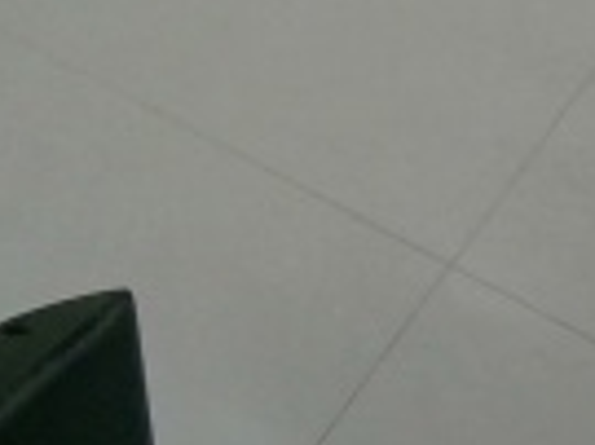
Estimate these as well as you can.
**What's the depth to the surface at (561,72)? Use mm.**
It's about 223 mm away.

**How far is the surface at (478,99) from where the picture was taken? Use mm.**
Roughly 227 mm from the viewpoint.

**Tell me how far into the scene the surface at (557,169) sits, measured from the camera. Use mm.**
I'd estimate 210 mm.

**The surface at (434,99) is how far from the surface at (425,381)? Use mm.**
Somewhere around 72 mm.

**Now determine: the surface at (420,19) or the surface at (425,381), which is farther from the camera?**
The surface at (420,19) is the more distant one.

